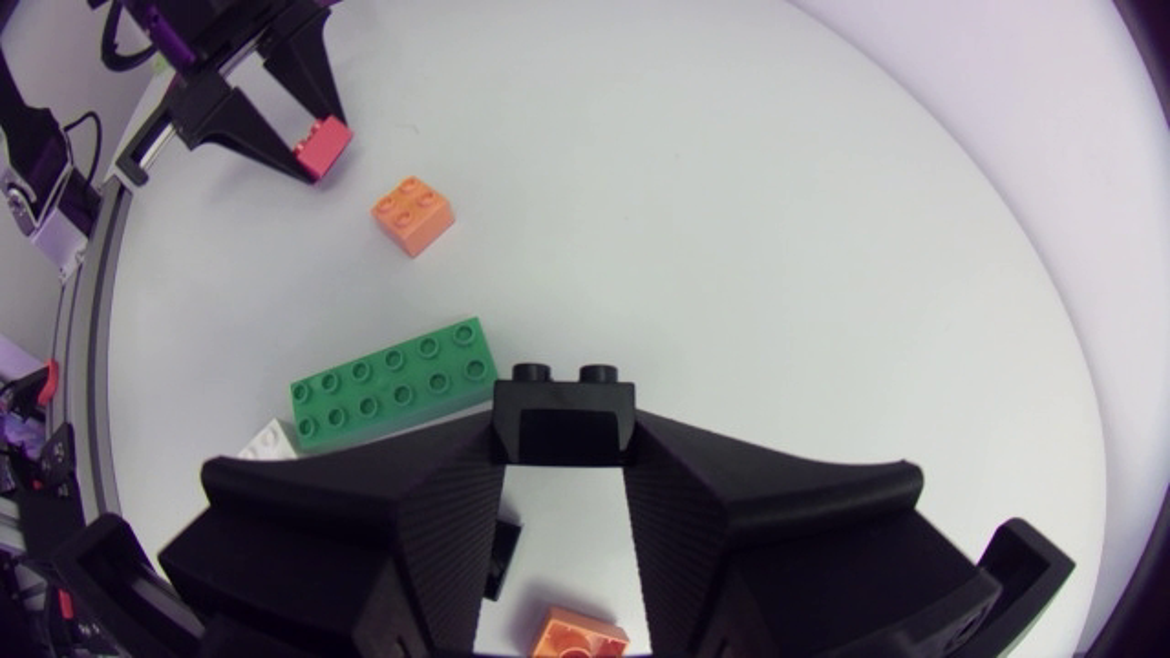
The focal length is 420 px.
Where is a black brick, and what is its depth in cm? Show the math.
Position in the image: (573, 406)
Edges: (492, 414), (635, 418)
Apparent span = √((635 - 492)² + (418 - 414)²) = 143 px
Real span ≈ 3.4 cm
Depth = focal length · real span / apparent span = 420 · 3.4 / 143 = 10.0 cm
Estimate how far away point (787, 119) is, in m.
0.273
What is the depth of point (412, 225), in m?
0.193
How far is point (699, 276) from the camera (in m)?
0.206
